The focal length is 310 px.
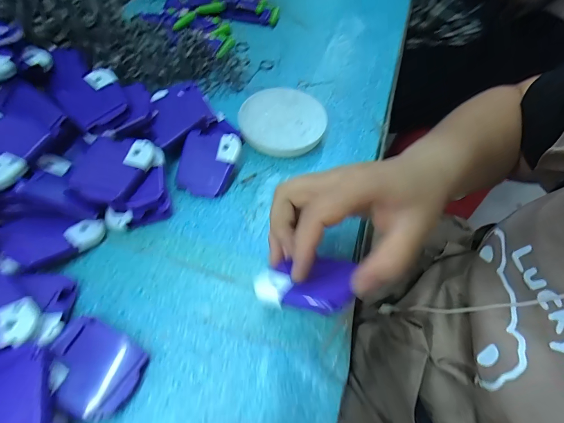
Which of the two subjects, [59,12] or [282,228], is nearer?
[282,228]

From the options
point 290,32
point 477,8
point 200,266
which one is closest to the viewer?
point 200,266

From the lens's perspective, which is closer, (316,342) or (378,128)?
(316,342)

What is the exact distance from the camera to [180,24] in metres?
0.41

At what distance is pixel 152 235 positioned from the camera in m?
0.27

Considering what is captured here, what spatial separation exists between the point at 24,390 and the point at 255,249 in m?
0.17

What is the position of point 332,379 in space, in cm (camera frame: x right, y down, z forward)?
(3.6, 11.8, 21.9)

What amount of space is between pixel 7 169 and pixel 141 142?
9.5 cm

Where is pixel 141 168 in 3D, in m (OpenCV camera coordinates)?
(-0.119, -0.036, 0.263)

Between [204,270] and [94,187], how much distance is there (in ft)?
0.38

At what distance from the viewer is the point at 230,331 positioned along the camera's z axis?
0.23 m

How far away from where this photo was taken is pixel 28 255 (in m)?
0.23

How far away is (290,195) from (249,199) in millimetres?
98

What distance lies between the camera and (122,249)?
0.26 m

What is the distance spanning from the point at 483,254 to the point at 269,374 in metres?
0.20

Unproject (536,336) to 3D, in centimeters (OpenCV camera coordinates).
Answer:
(17.0, 8.3, 20.8)

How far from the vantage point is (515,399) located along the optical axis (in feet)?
0.65

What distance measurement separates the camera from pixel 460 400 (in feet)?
0.91

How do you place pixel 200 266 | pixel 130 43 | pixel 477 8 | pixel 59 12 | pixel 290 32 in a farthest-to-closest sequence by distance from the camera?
pixel 477 8
pixel 290 32
pixel 130 43
pixel 59 12
pixel 200 266

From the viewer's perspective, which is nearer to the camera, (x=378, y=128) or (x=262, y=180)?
(x=262, y=180)

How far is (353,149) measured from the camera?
339 millimetres

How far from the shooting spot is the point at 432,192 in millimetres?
209

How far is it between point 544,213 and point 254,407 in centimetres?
22.9
